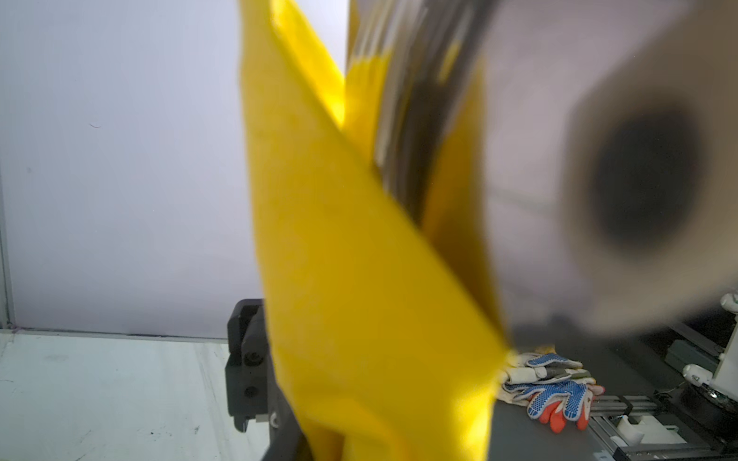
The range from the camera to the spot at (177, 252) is 68.6 cm.
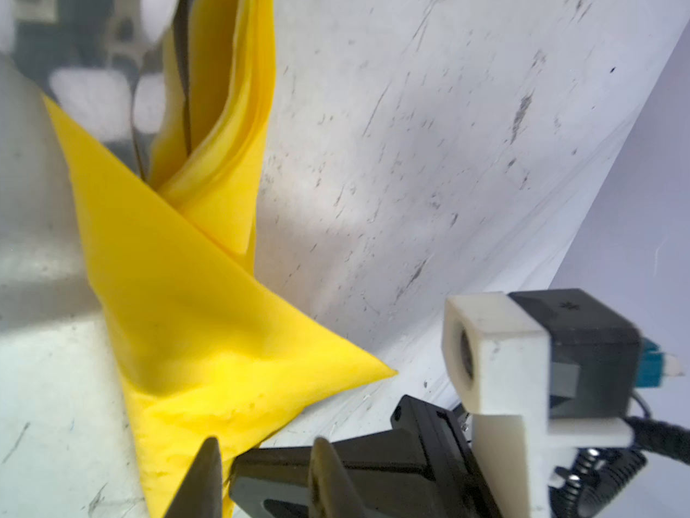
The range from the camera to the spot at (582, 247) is 61.7 cm.
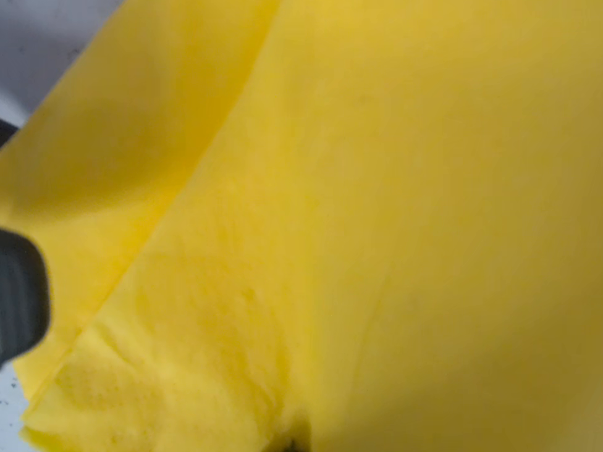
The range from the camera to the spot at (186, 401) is 9.0 cm.
